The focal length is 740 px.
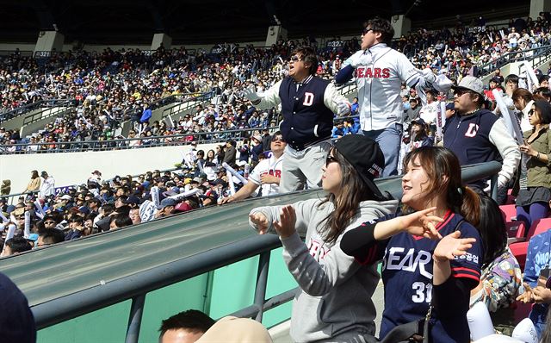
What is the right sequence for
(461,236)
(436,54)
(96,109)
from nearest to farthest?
(461,236), (436,54), (96,109)

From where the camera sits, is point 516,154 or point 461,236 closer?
point 461,236

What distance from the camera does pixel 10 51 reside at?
39.0 m

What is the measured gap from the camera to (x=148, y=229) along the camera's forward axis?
13.6ft

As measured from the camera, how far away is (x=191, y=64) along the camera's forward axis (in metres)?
32.1

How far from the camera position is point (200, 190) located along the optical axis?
1113 cm

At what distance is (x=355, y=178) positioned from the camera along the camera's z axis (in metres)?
2.67

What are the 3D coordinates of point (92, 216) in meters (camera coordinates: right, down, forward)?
(-2.78, 0.69, 11.21)

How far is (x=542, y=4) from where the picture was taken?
26.1 meters

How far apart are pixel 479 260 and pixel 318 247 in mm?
603

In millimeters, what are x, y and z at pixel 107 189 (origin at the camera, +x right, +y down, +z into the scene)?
(-3486, 366, 15289)

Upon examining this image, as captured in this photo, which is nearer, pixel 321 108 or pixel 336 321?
pixel 336 321

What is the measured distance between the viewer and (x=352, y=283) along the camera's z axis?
2.54 m

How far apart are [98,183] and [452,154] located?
16387 mm

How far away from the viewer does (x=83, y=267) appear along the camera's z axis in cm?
299

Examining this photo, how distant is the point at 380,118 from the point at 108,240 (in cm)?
265

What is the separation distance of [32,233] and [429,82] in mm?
8066

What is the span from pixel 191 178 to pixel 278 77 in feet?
37.2

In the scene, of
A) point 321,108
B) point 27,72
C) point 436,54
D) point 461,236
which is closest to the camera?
point 461,236

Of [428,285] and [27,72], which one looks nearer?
[428,285]

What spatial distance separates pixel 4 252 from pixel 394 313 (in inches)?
229

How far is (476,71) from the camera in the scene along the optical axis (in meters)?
14.8

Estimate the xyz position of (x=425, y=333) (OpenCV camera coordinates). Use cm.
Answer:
(46, 49, 224)
